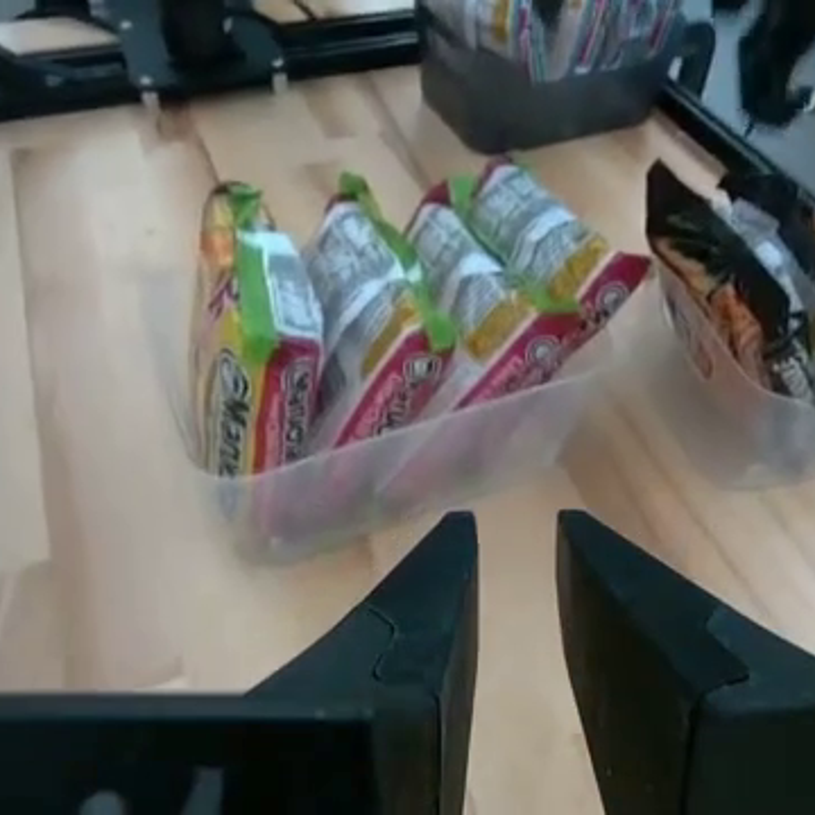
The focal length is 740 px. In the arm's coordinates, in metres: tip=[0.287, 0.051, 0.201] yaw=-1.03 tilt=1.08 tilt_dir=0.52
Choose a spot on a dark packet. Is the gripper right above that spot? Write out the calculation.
Dark packet: at (702, 250)
Going straight down, the gripper lands: below the image
Error right in the image ≈ 0.109 m
Error up in the image ≈ 0.228 m
Image right, in the arm's axes = (cos(yaw), sin(yaw)) = (cos(-1.03), sin(-1.03)) = (0.515, -0.857)
Image up, in the arm's axes = (-sin(yaw), cos(yaw)) = (0.857, 0.515)
Move = error right · image right + error up · image up = 0.109 · (0.515, -0.857) + 0.228 · (0.857, 0.515) = (0.252, 0.024) m
New position = tip + move = (0.287, 0.051) + (0.252, 0.024) = (0.539, 0.075) m
Distance to move = √(0.252² + 0.024²) = 0.253 m
Lined up (within 0.02 m)? 0.253 ≥ 0.02, so no
